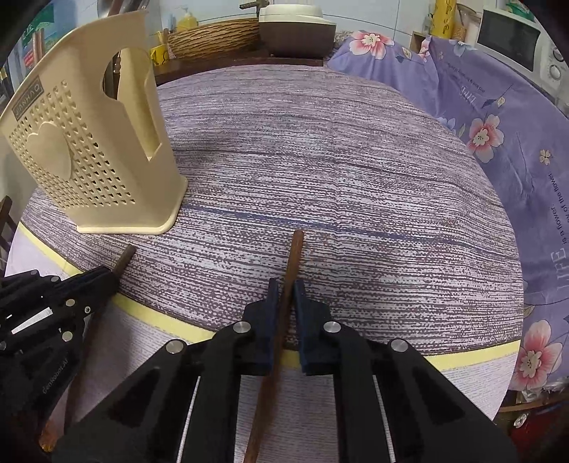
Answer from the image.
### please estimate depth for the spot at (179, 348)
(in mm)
Maybe 60 millimeters.

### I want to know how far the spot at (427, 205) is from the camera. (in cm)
Close to 16.2 centimeters.

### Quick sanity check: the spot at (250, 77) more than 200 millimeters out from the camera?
yes

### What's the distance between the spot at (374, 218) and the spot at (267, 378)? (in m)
It's about 0.131 meters.

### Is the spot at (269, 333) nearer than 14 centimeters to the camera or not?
yes

